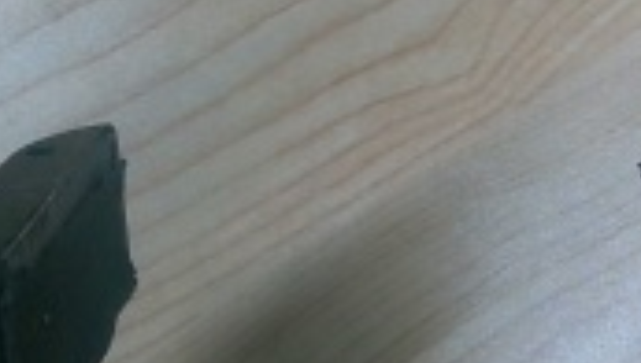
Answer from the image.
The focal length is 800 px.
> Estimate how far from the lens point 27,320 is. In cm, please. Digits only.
7.6
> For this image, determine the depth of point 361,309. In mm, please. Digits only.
134
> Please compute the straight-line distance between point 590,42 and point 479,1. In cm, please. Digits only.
2.2
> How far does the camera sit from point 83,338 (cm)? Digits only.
9.0
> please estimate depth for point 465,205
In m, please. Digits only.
0.140
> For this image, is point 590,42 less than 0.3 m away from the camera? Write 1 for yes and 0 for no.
1
